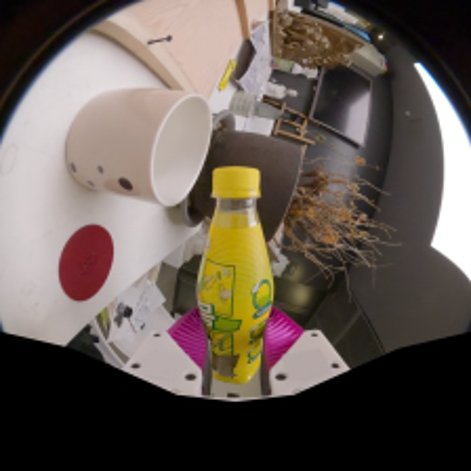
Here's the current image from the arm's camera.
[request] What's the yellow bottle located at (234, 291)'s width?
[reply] 4.3 centimetres.
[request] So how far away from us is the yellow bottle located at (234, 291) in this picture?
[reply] 10.1 centimetres.
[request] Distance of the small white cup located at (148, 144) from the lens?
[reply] 7.5 centimetres.
